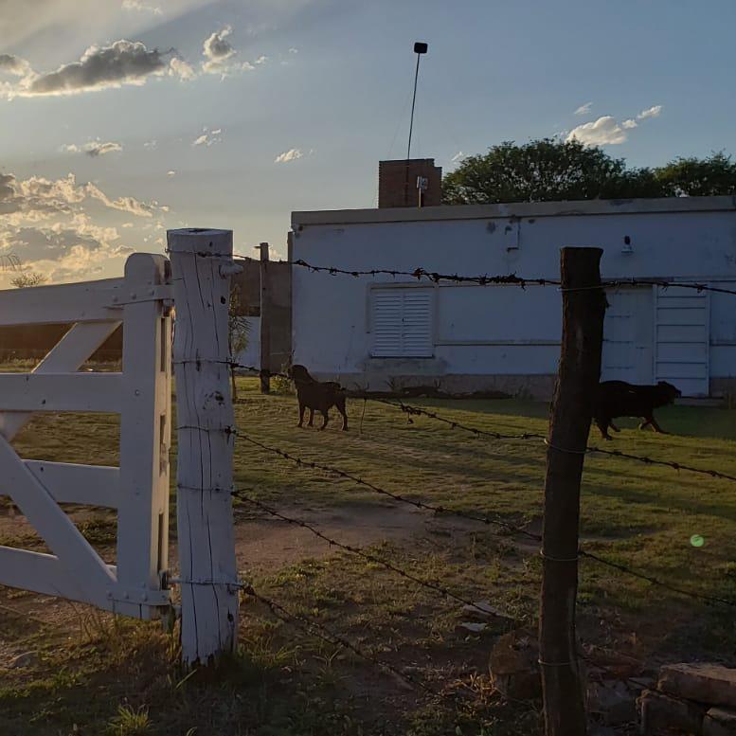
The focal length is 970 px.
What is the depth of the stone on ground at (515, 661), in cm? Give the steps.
Edge pixels: (517, 629), (517, 701)
Physical size ≈ 27.2 cm
Apparent size = 701 − 629 = 72 px
Distance = focal length × physical size / apparent size = 970 × 27.2 / 72 = 366.4 cm
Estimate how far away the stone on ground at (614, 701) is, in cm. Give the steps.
Edge pixels: (586, 702), (637, 702)
Physical size ≈ 18.8 cm
Apparent size = 637 − 586 = 51 px
Distance = focal length × physical size / apparent size = 970 × 18.8 / 51 = 357.6 cm
